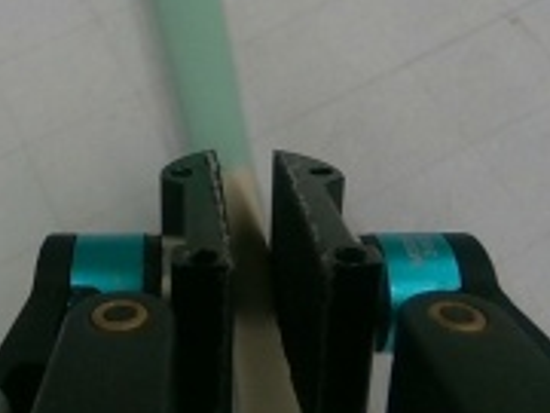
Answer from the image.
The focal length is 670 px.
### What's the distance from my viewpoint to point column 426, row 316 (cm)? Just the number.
6.9

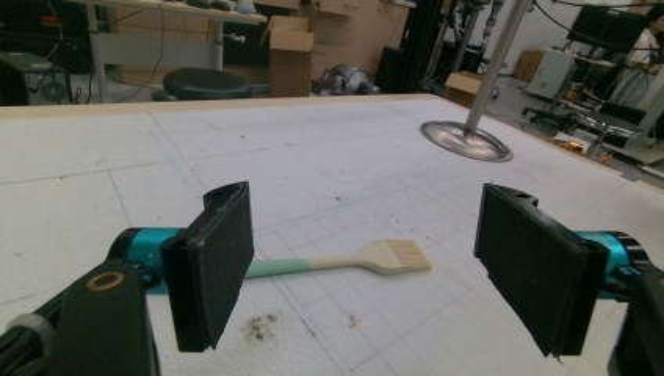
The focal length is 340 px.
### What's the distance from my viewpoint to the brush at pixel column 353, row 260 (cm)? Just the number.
24.7

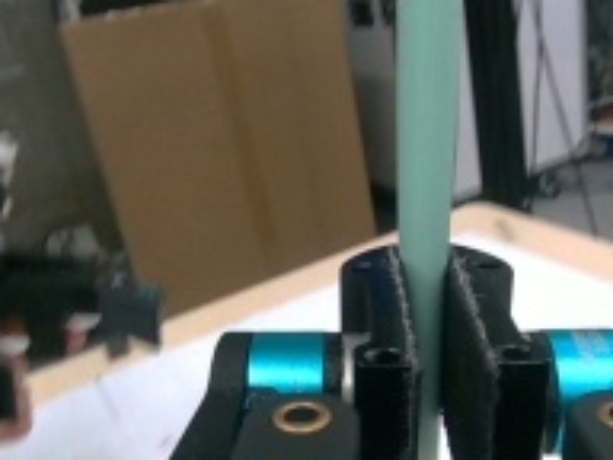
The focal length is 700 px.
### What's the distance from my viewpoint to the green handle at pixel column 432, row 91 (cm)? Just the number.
9.0

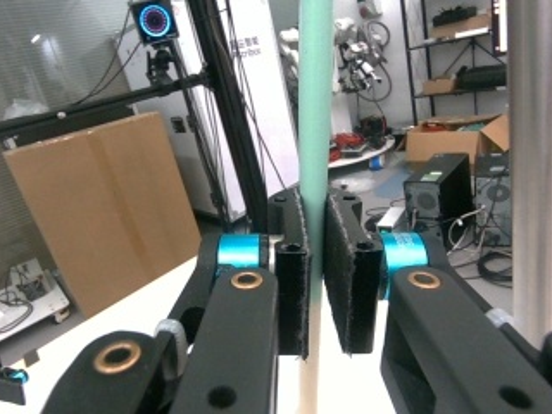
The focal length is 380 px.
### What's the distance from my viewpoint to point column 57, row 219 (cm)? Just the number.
182.4

